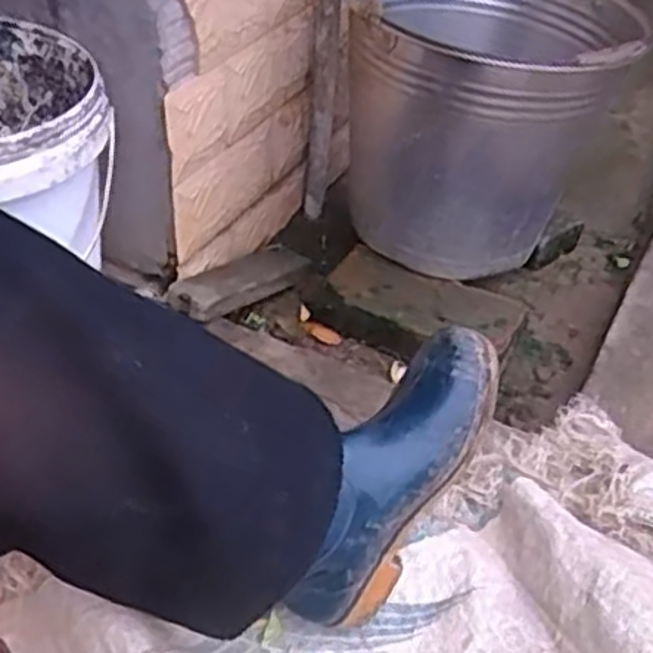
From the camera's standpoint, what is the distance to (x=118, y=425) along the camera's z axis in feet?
1.47

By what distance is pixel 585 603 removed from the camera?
2.018 ft

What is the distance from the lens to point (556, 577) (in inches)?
25.31

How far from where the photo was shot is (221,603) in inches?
21.38

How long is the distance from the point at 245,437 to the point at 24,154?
0.32 metres

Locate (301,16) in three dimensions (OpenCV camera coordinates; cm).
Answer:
(-2.7, -33.1, 93.9)

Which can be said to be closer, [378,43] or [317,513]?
[317,513]

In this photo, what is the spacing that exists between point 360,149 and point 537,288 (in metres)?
0.28

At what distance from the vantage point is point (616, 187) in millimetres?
1229

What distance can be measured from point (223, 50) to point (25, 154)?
254 millimetres

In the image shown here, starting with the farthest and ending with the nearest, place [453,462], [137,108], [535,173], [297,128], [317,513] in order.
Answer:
1. [297,128]
2. [535,173]
3. [137,108]
4. [453,462]
5. [317,513]

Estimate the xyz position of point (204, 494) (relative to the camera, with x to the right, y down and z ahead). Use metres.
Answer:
(-0.067, 0.091, 0.483)

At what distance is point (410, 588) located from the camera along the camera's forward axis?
682mm

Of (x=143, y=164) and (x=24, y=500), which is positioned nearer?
(x=24, y=500)

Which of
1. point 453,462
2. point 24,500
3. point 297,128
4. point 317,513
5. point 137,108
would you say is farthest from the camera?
point 297,128

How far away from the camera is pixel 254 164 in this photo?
38.23 inches

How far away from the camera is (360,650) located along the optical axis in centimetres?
64.2

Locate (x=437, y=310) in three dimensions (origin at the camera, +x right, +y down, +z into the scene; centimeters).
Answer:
(11.7, -1.8, 94.2)

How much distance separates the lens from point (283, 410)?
1.792 ft

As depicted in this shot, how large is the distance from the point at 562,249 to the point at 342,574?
627mm

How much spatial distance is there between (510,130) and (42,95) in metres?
0.45

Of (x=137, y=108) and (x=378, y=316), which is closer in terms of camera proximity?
(x=137, y=108)

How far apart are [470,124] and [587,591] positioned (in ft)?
1.42
